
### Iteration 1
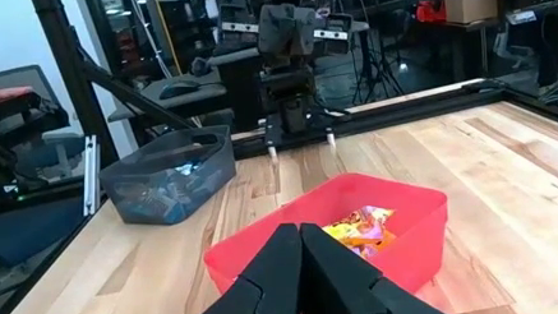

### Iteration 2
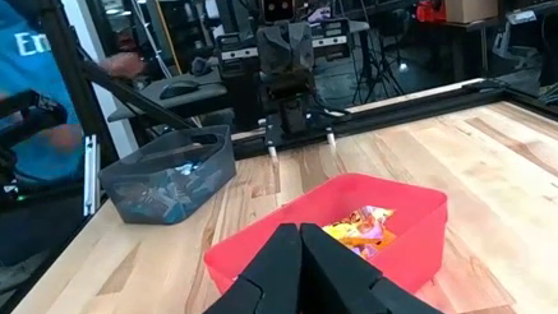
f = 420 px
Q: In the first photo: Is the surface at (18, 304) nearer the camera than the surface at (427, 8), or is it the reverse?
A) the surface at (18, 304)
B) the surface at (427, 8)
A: A)
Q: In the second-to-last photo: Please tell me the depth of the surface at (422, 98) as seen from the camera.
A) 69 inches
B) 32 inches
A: B)
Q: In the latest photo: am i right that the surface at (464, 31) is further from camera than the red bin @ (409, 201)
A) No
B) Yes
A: B)
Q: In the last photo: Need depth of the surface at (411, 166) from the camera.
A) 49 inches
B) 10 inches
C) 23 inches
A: C)
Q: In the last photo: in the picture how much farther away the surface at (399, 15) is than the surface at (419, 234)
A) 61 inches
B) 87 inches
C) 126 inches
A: C)
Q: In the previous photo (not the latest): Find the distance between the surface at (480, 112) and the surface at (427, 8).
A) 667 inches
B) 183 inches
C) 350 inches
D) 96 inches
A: D)
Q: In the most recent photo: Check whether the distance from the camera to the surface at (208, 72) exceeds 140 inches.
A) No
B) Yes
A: A)
